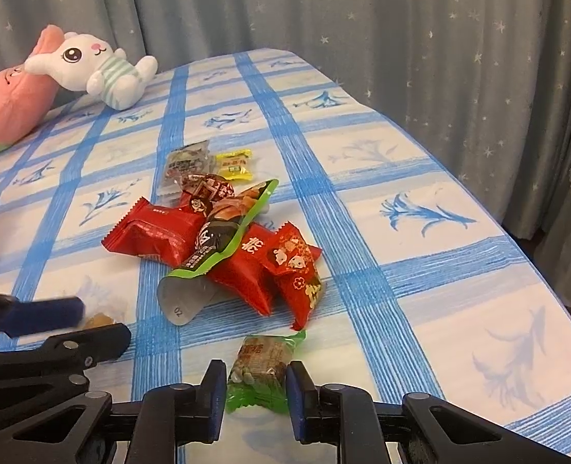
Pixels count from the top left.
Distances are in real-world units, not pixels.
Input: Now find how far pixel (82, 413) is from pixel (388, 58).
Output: about 97.8cm
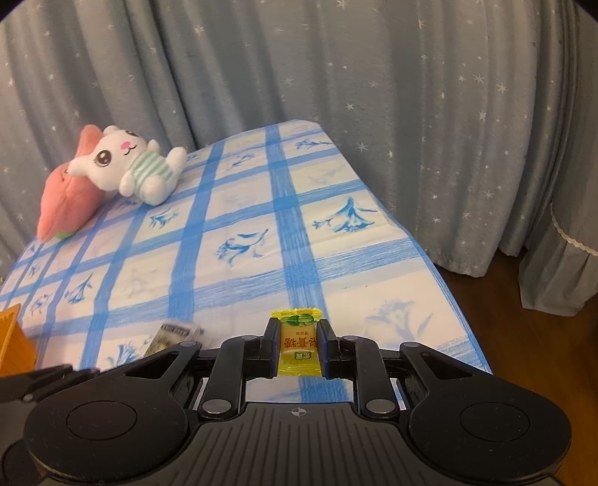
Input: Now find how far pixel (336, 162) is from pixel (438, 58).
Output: about 56.5cm
